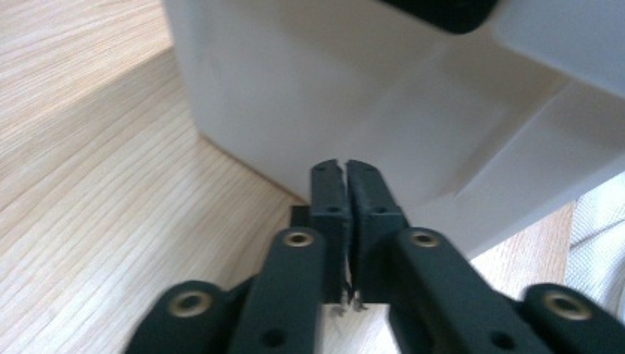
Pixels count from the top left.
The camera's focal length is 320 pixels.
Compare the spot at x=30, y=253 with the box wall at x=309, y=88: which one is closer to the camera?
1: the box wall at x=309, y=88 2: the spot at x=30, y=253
1
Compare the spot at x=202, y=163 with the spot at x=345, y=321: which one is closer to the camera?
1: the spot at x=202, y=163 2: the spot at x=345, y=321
2
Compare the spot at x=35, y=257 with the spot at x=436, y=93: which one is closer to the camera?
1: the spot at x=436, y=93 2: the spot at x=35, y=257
1
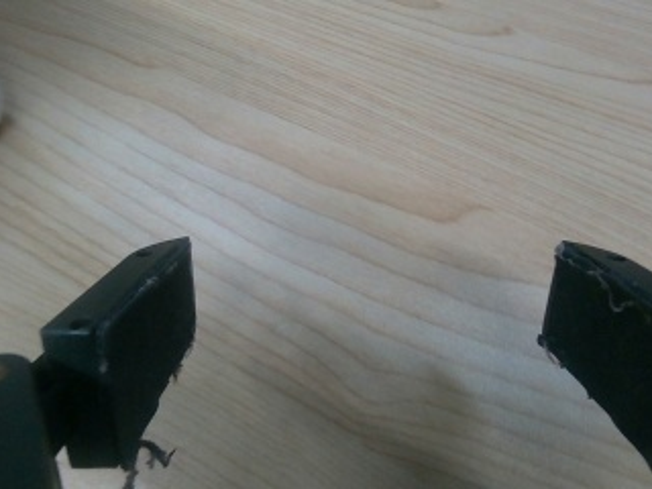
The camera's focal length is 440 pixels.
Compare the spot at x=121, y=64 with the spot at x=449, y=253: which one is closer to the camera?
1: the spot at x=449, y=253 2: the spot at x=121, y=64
1
